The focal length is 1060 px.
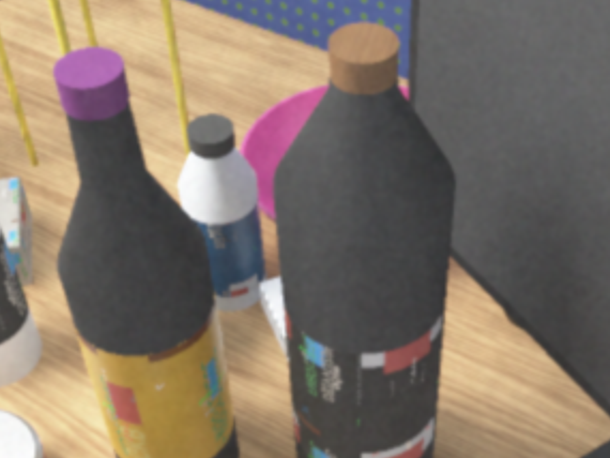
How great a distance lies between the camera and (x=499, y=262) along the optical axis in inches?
24.12

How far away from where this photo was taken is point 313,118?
18.87 inches

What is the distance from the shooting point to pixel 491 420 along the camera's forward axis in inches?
26.87

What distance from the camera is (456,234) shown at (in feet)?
2.118

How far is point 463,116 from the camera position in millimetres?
586

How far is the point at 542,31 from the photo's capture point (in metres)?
0.494
